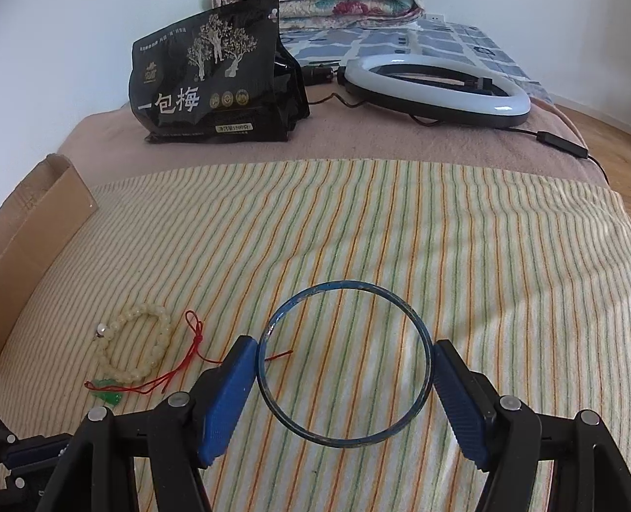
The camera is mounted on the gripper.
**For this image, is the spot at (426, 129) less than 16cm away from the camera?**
No

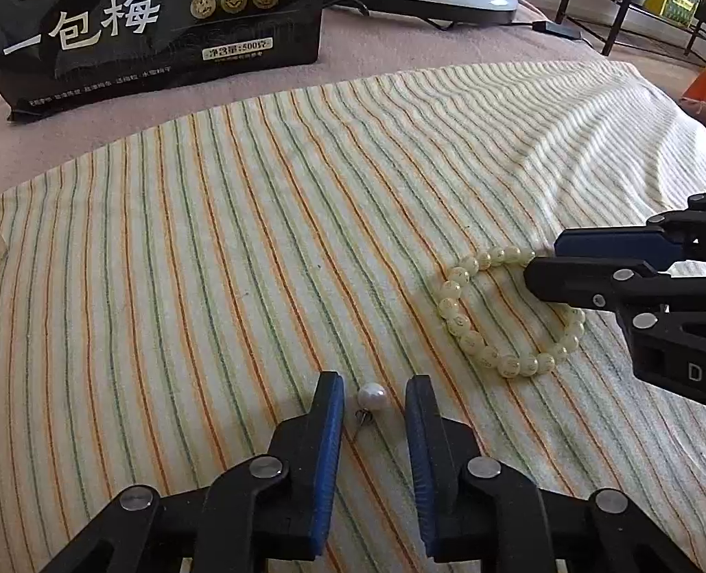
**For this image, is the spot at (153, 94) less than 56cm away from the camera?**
Yes

